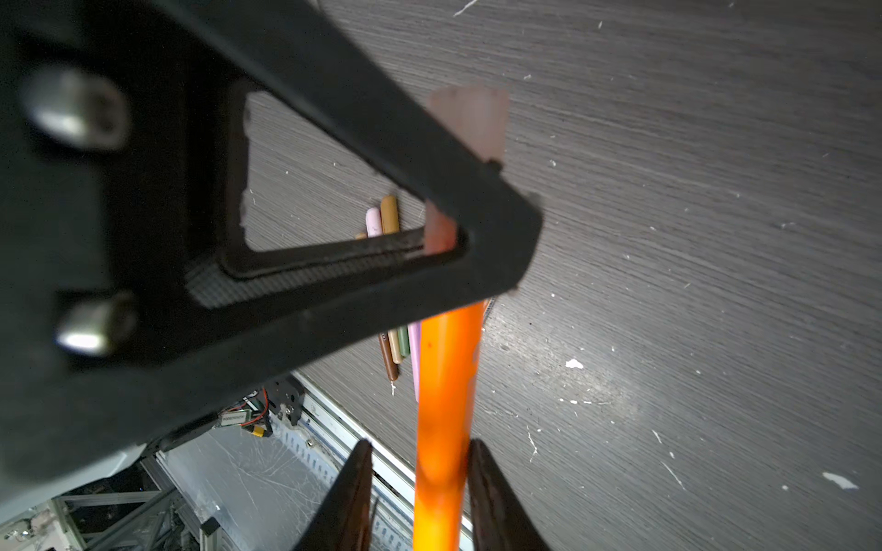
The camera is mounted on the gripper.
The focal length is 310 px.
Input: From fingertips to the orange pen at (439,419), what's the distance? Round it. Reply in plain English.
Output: From the end effector fingertips to the orange pen at (439,419) it is 0.03 m.
